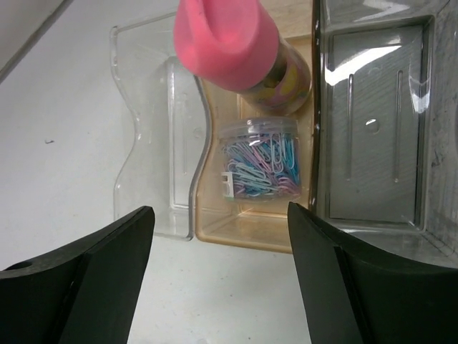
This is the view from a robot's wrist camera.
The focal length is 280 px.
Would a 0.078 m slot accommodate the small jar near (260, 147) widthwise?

Yes

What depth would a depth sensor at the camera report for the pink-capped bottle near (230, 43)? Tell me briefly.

0.113 m from the camera.

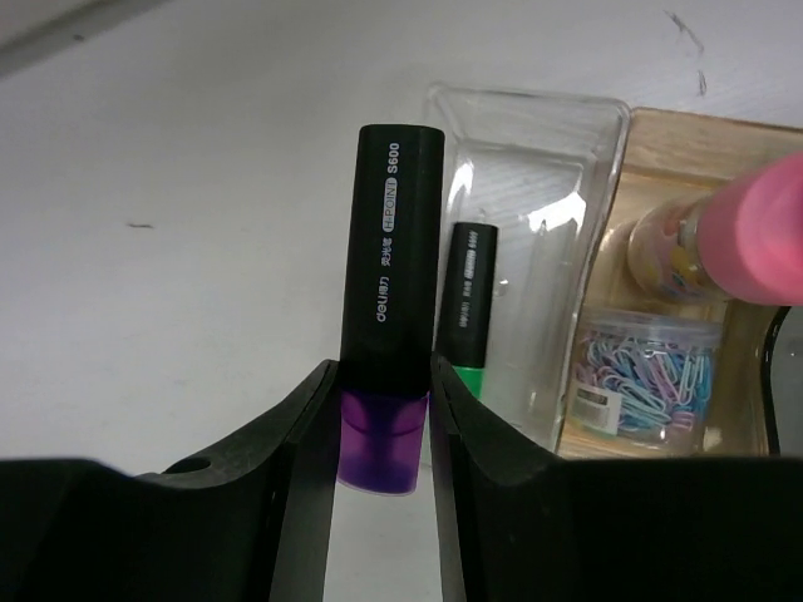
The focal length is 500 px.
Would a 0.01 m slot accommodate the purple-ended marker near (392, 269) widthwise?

No

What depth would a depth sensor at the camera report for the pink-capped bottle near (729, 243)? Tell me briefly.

0.137 m from the camera.

